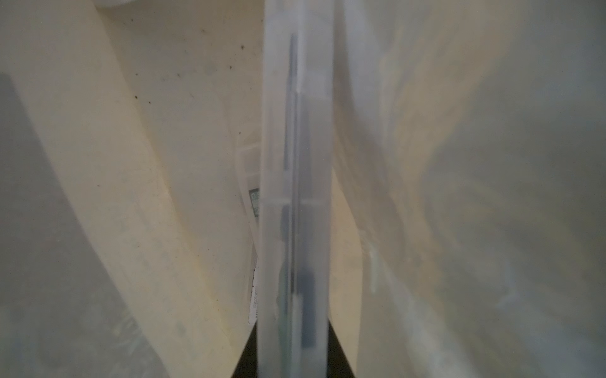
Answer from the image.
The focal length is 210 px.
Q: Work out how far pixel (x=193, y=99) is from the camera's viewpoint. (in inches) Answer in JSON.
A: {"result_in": 5.8}
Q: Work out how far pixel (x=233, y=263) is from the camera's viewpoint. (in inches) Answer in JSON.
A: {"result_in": 7.2}
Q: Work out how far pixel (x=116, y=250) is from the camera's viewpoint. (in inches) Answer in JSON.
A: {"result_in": 4.7}
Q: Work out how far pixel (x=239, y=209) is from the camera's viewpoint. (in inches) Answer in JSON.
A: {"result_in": 6.8}
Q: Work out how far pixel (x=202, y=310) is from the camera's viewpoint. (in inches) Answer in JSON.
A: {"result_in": 6.9}
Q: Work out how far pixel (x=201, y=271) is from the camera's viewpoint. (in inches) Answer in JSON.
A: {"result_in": 7.0}
